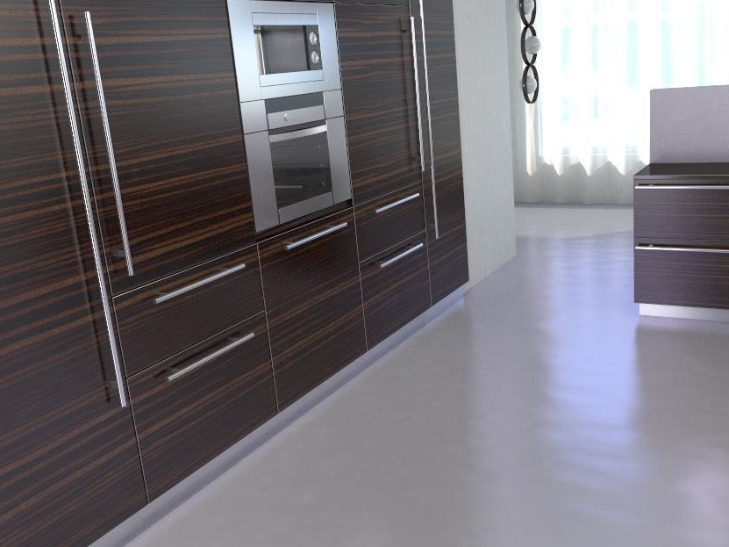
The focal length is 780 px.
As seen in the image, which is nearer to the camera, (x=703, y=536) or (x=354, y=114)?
(x=703, y=536)

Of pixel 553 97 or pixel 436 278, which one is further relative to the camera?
pixel 553 97

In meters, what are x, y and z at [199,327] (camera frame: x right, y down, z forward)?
(-0.65, 0.21, 3.07)

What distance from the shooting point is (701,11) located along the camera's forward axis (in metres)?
7.03

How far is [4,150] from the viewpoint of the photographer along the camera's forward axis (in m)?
2.31

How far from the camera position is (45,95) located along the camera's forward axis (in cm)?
241

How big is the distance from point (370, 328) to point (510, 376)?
79 cm

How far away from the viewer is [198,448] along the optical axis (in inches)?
122

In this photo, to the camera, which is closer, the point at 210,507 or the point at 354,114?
the point at 210,507

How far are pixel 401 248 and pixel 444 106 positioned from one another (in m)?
1.02

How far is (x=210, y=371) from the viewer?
123 inches

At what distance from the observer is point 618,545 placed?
8.38 feet

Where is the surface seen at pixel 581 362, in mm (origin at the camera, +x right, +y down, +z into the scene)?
(1132, 462, 4054)

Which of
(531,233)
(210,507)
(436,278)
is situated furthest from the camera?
(531,233)

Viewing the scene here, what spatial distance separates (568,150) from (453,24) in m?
3.34

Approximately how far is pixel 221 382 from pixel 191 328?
30 cm

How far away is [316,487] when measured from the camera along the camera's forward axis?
3090 millimetres

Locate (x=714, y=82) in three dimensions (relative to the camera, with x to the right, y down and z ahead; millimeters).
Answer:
(3257, -1779, 7166)

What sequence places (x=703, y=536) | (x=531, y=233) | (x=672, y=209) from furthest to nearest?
(x=531, y=233)
(x=672, y=209)
(x=703, y=536)

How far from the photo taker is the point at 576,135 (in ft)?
26.0

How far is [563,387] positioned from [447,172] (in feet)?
5.70

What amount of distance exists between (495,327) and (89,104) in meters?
2.86

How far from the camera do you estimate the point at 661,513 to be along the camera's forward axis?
107 inches
